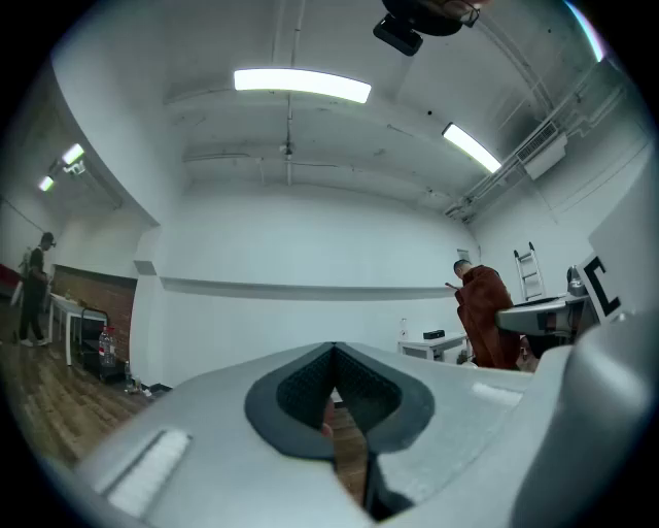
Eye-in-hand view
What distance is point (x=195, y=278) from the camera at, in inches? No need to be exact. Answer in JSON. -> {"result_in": 55}
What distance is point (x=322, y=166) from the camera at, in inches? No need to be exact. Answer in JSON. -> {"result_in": 73}
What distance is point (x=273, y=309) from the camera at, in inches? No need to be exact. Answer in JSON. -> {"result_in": 64}
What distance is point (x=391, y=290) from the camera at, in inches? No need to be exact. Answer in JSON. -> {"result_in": 78}
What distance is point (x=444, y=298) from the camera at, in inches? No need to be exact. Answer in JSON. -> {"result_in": 84}
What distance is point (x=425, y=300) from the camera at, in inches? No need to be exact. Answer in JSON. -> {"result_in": 80}
